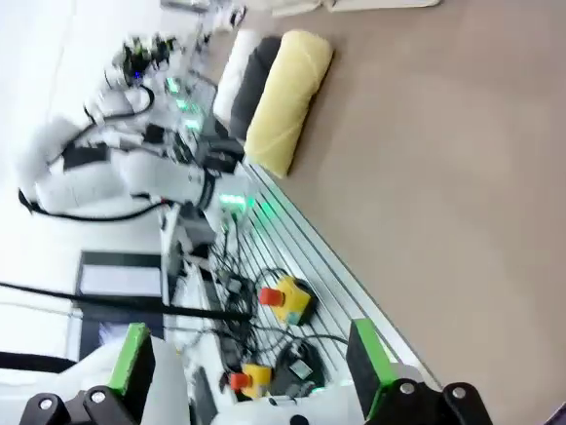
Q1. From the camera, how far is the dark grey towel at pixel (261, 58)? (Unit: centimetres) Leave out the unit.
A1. 58.8

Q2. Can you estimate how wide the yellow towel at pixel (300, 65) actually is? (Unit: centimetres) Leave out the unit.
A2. 7.1

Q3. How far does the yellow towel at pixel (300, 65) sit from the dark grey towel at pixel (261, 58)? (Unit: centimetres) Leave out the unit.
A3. 15.4

